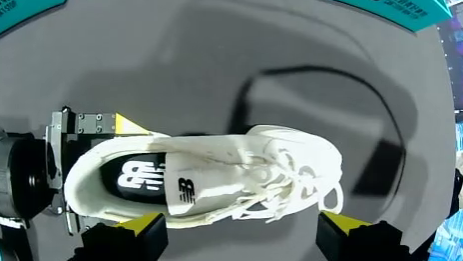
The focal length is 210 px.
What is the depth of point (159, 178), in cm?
19.9
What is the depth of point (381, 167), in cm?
32.6
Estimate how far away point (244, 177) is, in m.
0.172
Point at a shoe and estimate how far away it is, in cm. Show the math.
Pixel: (269, 173)
Opposite edges: (200, 136), (206, 224)
Size in the image = √((206 - 200)² + (224 - 136)²) = 88 px
Real size ≈ 7.1 cm
Distance from the camera = focal length · real size / size in the image = 210 · 7.1 / 88 = 16.9 cm
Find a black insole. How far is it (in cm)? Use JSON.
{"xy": [134, 178], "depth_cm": 19.1}
